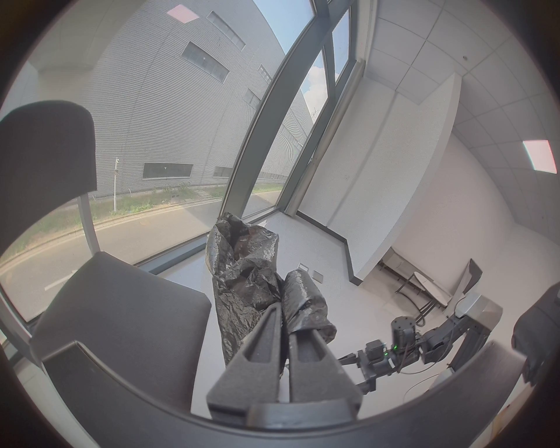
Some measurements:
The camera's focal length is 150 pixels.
I want to know how far point x=178, y=114 is from the camera. A rough figure will do.
Answer: 0.5 m
does point x=346, y=276 sit further than 1 m away from the lens
(Y/N)
Answer: Y
From the camera, how far is point x=380, y=184? A rough figure will do.
Answer: 2.0 m
Find the distance between point x=337, y=210 and the camera. A rough figure will do.
Answer: 2.4 m
How far is point x=324, y=166 from point x=380, y=184? A rough figure will do.
Answer: 0.9 m
Point x=324, y=166 — depth? A rough figure will do.
Answer: 2.3 m
